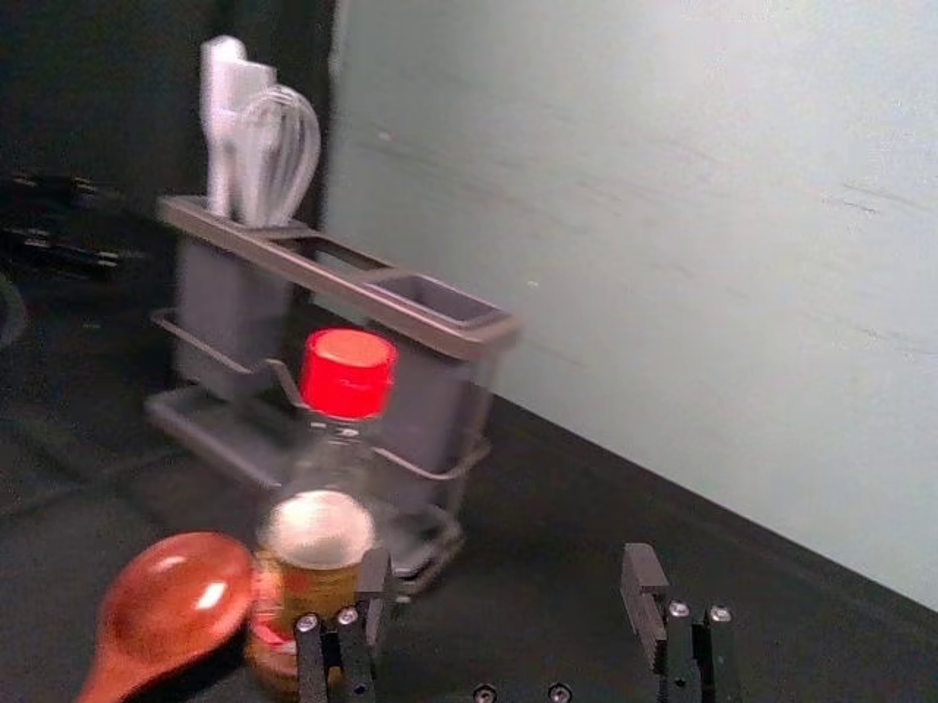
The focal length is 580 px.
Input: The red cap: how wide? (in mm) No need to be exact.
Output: About 31 mm.
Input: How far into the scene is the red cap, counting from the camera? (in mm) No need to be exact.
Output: About 193 mm.
